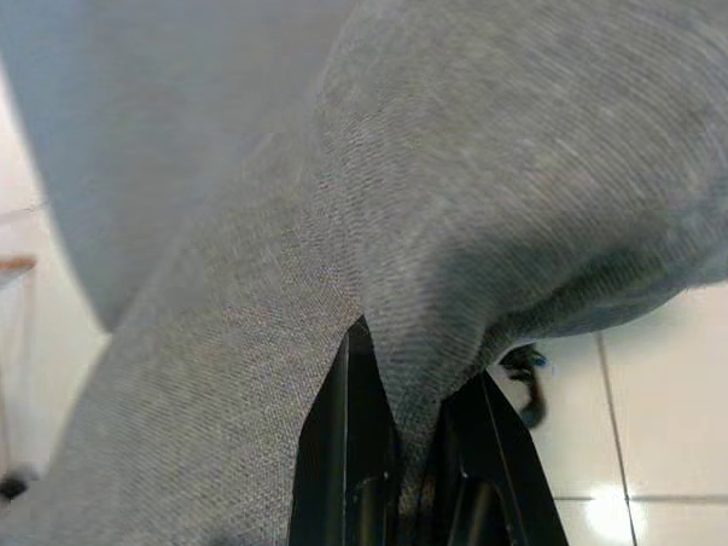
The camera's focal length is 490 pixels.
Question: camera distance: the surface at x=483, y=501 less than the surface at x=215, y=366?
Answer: yep

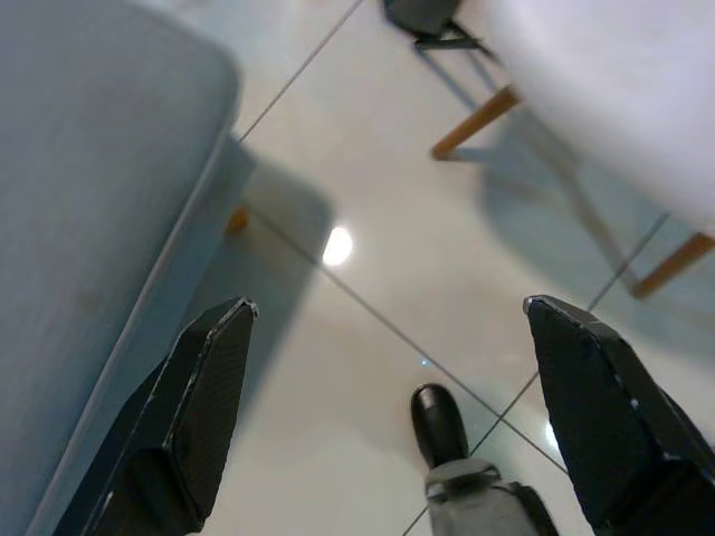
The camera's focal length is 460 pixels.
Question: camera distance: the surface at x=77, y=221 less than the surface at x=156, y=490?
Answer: nope

